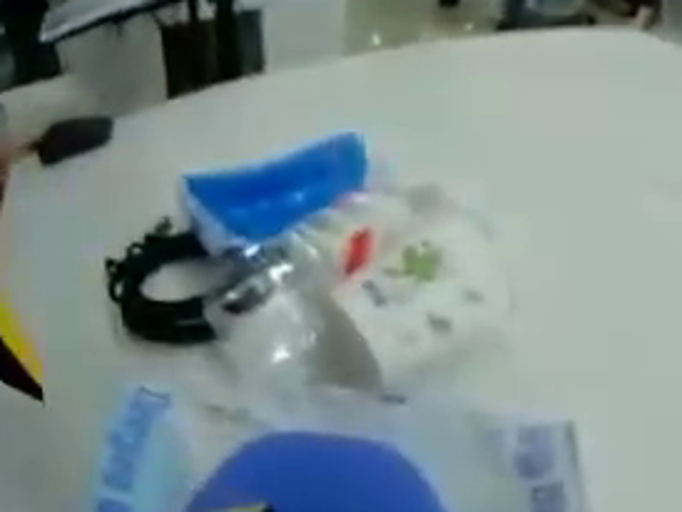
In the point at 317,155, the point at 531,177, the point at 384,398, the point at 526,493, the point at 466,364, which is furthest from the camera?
the point at 531,177

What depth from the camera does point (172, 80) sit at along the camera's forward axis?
5.902 ft

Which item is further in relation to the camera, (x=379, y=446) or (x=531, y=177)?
(x=531, y=177)

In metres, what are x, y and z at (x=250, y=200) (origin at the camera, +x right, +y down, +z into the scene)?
(-0.062, -0.037, 0.352)

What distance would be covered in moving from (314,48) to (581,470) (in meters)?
2.112

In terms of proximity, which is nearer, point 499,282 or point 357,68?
point 499,282

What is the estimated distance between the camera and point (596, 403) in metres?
0.231

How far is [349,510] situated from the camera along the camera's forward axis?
0.636 feet

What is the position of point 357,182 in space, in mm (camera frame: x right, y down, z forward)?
(11, -53, 387)

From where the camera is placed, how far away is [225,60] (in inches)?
37.13

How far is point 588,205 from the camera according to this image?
379mm

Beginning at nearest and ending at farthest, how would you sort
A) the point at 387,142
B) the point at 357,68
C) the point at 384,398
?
the point at 384,398 < the point at 387,142 < the point at 357,68

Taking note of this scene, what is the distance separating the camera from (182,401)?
9.59 inches

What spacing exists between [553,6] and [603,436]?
309.7cm

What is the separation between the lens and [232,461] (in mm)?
218

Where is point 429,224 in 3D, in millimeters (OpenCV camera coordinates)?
(44, -16, 261)

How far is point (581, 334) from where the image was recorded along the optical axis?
271 mm

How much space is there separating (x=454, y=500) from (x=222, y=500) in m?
0.096

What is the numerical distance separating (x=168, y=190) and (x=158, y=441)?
281 millimetres

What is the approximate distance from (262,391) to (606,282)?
219 millimetres

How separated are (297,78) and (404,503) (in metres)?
0.590

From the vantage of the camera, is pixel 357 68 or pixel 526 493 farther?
pixel 357 68

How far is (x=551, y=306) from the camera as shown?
291 millimetres
